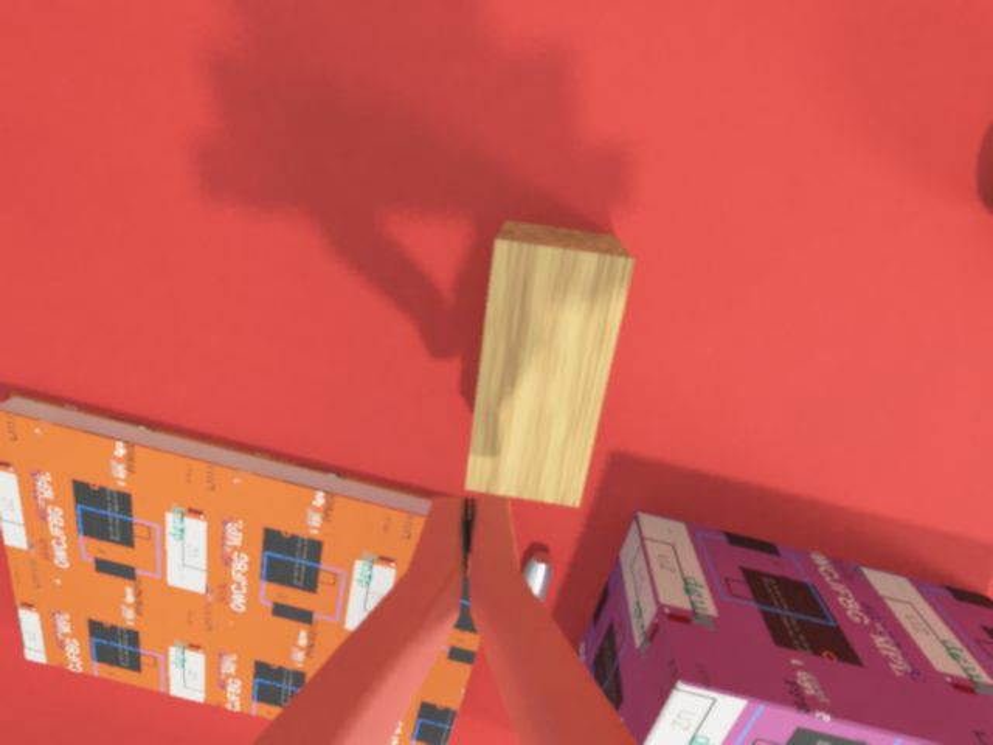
1. How far apart sideways are the gripper tips and the book, and in what direction? Answer in cm.
12.1cm left
2. Relative to the gripper's current aim, how far over and up or down is pixel <629, 84>? Answer in cm.
4.6cm right, 11.4cm up
3. How much should the end effector move right or left, up or down, and forward or back to get to the block located at <545, 359>? Answer in cm.
2.0cm right, 3.8cm up, 2.2cm forward
4. Which side would I find pixel <323, 494> on relative to my fingers, left or right?
left
5. What is the remaining forward travel for the fingers to reach the book? Answer in cm.
about 7.0cm
6. how far do I still have to push forward to be even with pixel <629, 84>
Answer in cm.
about 5.5cm
